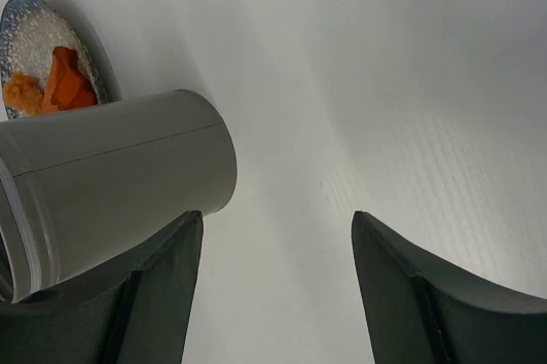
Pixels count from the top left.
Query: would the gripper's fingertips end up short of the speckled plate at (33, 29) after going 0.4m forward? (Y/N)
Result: N
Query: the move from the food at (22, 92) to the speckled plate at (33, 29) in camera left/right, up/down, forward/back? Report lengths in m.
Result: right by 0.023m, then up by 0.067m, then back by 0.017m
